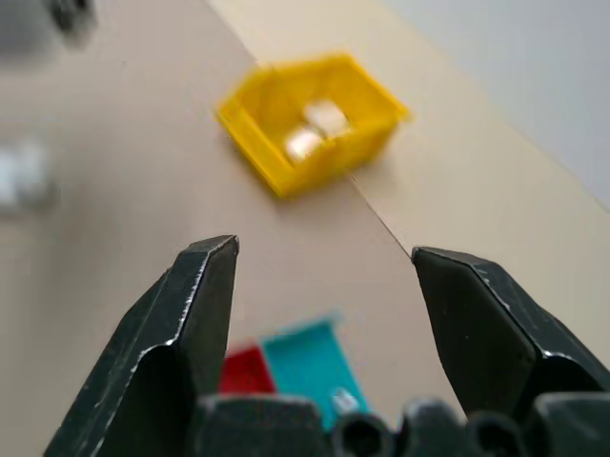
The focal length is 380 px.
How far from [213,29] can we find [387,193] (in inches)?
12.25

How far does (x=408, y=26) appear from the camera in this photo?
2.332ft

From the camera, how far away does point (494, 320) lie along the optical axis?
6.6 centimetres

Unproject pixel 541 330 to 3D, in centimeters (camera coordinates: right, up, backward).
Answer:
(4.0, -1.7, -6.1)

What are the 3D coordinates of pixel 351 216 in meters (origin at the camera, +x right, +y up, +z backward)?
(0.053, 0.013, -0.393)

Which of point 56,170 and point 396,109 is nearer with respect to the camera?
point 56,170

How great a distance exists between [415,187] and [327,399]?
0.280 metres

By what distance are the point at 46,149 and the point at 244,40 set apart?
299 mm

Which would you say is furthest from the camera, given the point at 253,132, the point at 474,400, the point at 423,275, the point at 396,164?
the point at 396,164

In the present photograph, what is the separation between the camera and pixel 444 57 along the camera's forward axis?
0.679 m

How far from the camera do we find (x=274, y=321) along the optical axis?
0.971 ft

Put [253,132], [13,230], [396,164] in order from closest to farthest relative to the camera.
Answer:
[13,230] < [253,132] < [396,164]

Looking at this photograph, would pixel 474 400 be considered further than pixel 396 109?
No

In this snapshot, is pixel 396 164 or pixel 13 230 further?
pixel 396 164

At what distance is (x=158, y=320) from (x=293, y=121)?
394 millimetres

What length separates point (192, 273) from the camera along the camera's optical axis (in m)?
0.070

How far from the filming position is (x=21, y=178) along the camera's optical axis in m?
0.285

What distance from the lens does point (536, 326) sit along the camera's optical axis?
61mm

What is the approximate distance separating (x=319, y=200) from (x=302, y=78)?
130 mm

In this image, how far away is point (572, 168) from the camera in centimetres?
55.0

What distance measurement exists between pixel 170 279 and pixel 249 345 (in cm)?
22.2

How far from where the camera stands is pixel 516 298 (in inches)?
2.61

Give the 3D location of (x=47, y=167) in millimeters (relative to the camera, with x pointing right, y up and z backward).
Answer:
(-204, 50, -298)
